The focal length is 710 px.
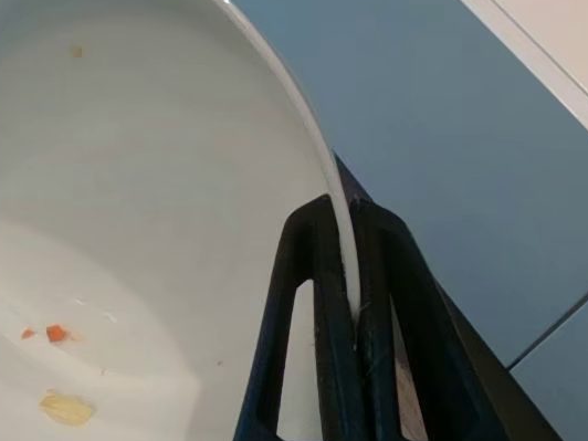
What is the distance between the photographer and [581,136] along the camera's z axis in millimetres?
463

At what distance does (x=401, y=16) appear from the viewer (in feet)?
1.863

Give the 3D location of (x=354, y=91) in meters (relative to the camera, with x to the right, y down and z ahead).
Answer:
(0.056, -0.124, 0.690)

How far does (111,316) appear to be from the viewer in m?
0.194

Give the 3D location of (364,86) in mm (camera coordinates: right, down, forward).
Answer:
(64, -124, 668)

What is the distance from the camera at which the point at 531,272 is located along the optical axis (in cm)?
58.0

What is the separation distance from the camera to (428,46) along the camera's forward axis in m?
0.556

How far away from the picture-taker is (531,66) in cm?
47.7

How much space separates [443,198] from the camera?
25.48 inches

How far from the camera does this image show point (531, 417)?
2.554ft

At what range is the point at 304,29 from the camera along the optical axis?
72.3cm

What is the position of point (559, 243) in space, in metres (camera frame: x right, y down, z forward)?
(0.197, 0.017, 0.532)
